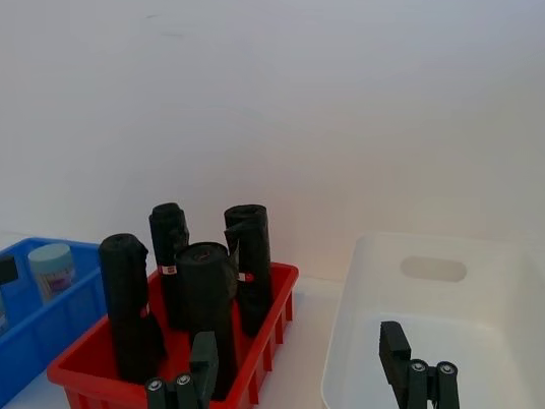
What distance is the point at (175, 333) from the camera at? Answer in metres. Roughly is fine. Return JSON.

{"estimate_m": 0.50}

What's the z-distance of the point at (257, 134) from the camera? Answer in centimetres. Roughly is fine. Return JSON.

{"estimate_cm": 57}

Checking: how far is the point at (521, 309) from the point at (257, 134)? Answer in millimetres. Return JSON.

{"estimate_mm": 389}

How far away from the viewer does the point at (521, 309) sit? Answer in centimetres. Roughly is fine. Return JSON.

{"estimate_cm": 42}

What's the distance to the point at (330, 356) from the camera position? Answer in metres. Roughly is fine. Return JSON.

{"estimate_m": 0.31}

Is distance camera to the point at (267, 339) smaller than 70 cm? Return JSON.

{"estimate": true}

